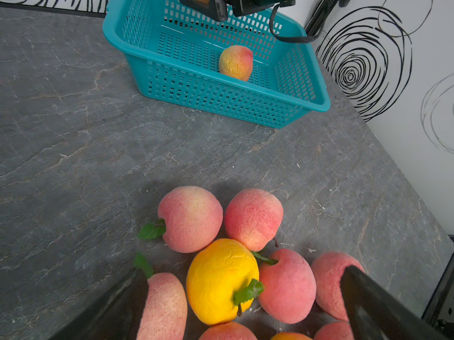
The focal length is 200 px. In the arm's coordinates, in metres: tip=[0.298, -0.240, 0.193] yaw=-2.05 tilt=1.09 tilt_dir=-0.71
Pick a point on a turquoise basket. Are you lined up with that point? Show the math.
Turquoise basket: at (225, 100)
Spot straight below the gripper: (186, 288)
Error right in the picture ≈ 0.024 m
Error up in the picture ≈ 0.254 m
Picture right, in the arm's axes = (cos(yaw), sin(yaw)) = (cos(-2.05), sin(-2.05)) = (-0.461, -0.887)
Picture up, in the arm's axes = (-sin(yaw), cos(yaw)) = (0.887, -0.461)
Move = error right × picture right + error up × picture up = 0.024 × (-0.461, -0.887) + 0.254 × (0.887, -0.461) = (0.214, -0.138) m
Goal = tip + move = (0.298, -0.240) + (0.214, -0.138) = (0.512, -0.378) m
Distance to move = √(0.214² + (-0.138)²) = 0.255 m
Lined up (within 0.02 m)? 0.255 ≥ 0.02, so no
